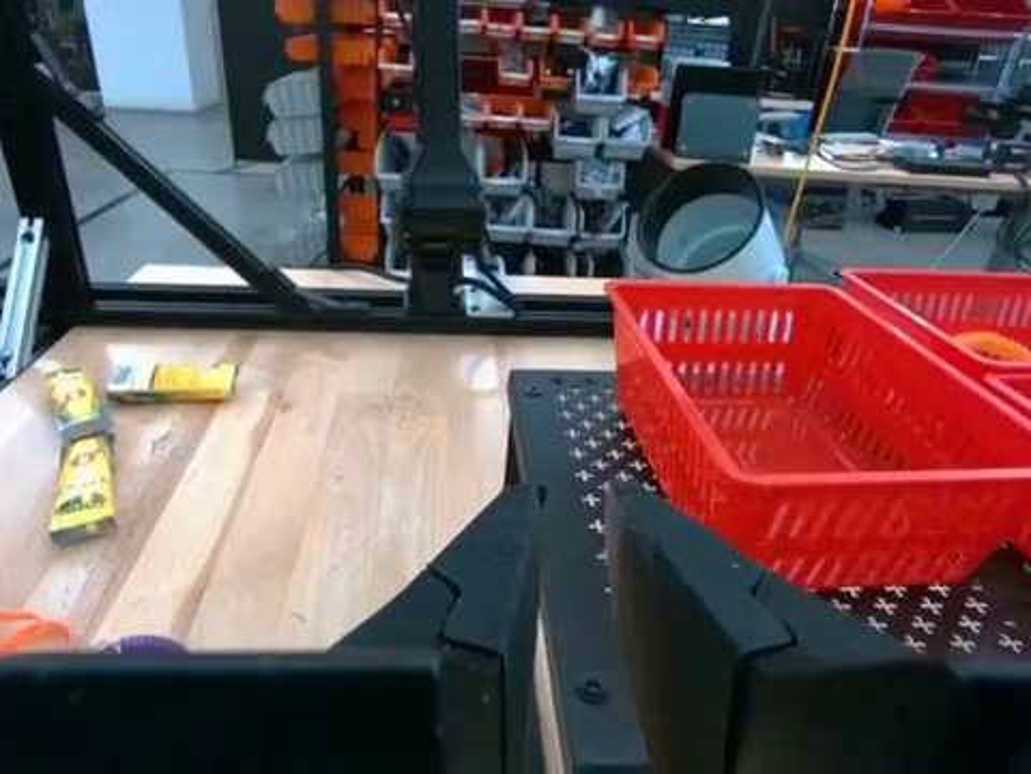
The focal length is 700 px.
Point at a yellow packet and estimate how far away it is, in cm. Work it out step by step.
Pixel: (147, 383)
Opposite edges: (110, 382), (233, 382)
Span in pixels = 233 - 110 = 123 px
True span ≈ 10.5 cm
Depth = focal length × true span / span in pixels = 700 × 10.5 / 123 = 59.8 cm
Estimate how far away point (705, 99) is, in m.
2.13
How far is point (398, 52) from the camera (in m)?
2.41
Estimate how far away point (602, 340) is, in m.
0.73
